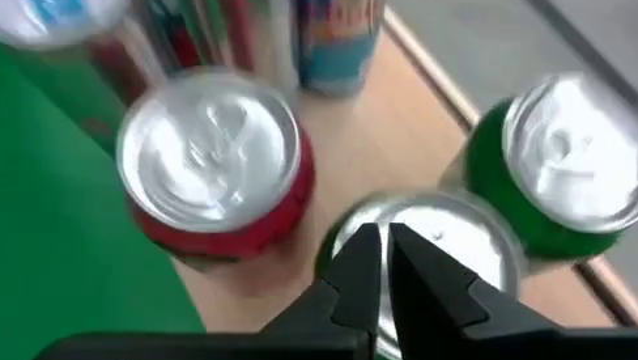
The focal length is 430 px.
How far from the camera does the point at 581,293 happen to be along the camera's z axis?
238 millimetres

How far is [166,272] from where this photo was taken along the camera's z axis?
0.927ft

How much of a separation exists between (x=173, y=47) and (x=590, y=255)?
7.14 inches

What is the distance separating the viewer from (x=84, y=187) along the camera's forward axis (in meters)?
0.301

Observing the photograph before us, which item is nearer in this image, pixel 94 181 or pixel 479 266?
pixel 479 266

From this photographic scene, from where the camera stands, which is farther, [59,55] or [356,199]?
[356,199]

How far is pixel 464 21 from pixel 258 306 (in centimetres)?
138.1

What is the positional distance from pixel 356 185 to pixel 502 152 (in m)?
0.129

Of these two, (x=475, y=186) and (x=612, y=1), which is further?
(x=612, y=1)

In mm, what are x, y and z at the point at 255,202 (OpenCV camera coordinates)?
(-19, 7, 129)

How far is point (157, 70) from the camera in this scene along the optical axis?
174 mm

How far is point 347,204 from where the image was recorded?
25.5 cm

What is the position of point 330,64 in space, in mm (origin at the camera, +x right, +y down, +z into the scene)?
(7, -66, 242)

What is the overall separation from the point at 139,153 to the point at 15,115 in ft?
0.819

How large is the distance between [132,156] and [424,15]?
1414 millimetres

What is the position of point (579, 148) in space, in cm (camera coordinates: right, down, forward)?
(8.5, -1.0, 13.1)

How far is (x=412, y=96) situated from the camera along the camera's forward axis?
28.0 centimetres

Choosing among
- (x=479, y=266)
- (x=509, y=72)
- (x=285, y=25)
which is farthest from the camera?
(x=509, y=72)

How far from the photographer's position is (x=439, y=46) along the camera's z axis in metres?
1.331

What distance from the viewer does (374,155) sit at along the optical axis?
266 mm

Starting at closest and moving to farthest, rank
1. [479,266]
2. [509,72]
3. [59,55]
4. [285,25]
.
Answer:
[479,266]
[59,55]
[285,25]
[509,72]

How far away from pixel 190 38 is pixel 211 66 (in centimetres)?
1.6

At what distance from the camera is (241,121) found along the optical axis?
136 millimetres
